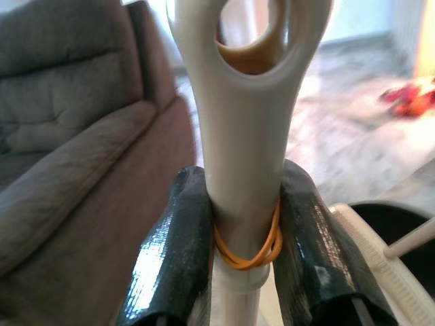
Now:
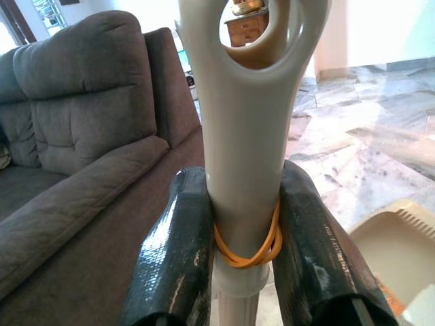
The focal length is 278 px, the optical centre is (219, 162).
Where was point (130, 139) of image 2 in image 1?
[122, 103]
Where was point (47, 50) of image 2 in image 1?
[22, 18]
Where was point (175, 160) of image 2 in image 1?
[163, 123]
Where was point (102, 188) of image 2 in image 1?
[105, 147]
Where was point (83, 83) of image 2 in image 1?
[67, 51]
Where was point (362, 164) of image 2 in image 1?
[314, 124]
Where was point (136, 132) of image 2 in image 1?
[127, 96]
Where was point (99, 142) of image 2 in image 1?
[90, 109]
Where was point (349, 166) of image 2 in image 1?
[304, 127]
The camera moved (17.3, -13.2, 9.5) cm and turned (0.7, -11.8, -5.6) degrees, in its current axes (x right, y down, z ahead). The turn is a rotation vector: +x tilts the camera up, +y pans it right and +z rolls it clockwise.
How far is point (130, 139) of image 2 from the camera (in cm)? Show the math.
Match in image 1: (122, 103)
Lens distortion: small
With the camera's turn undone = (122, 103) rotated by (-0.7, 11.8, 5.6) degrees = (188, 103)
Disparity in x = 188 − 130 = 58 px
Pixels from centre = 188 − 219 = -31 px
Depth = (focal length × move right − pixels from centre × move ahead) / disparity = (278 × 17.3 − (-31) × 9.5) / 58 = (4809.4 − (-294.5)) / 58 = 5103.9 / 58 = 88.0 cm
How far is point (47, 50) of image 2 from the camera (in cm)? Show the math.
Match in image 1: (22, 18)
Lens distortion: small
With the camera's turn undone = (22, 18) rotated by (-0.7, 11.8, 5.6) degrees = (111, 23)
Disparity in x = 111 − 47 = 64 px
Pixels from centre = 111 − 219 = -108 px
Depth = (focal length × move right − pixels from centre × move ahead) / disparity = (278 × 17.3 − (-108) × 9.5) / 64 = (4809.4 − (-1026)) / 64 = 5835.4 / 64 = 91.2 cm
